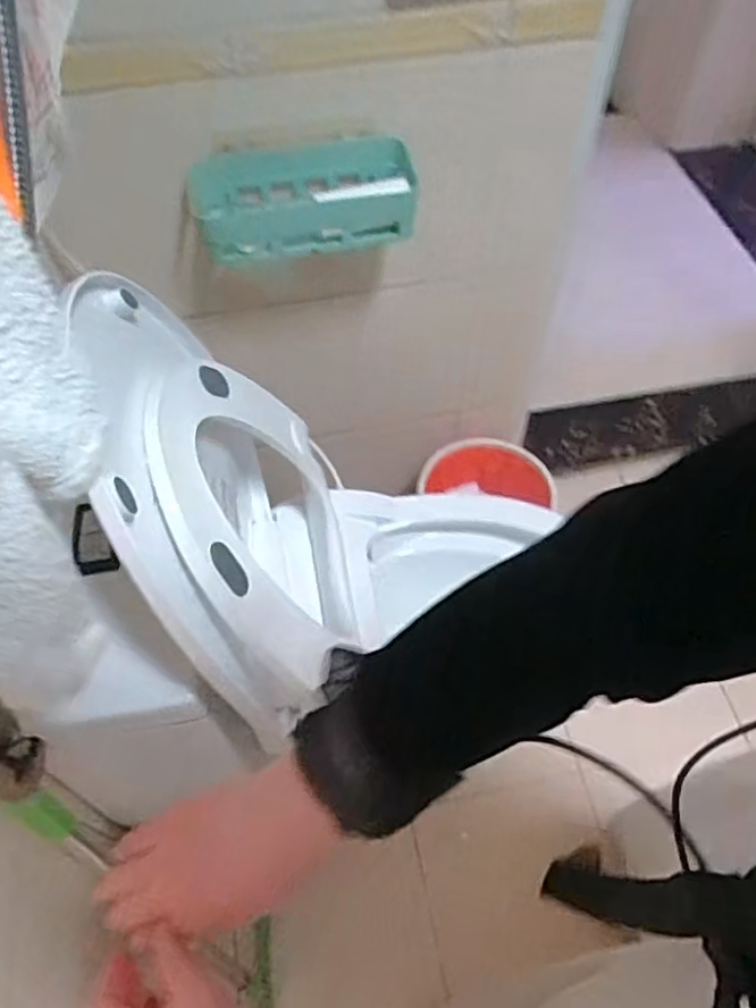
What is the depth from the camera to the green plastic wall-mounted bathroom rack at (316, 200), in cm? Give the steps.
Opposite edges: (188, 210), (417, 182)
Real size parallel to the image plane ~ 26.4 cm
Size in the image = sqrt((417 - 188)**2 + (210 - 182)**2) = 231 px
Focal length ~ 700 px
Depth = focal length * real size / size in the image = 700 * 26.4 / 231 = 80.0 cm
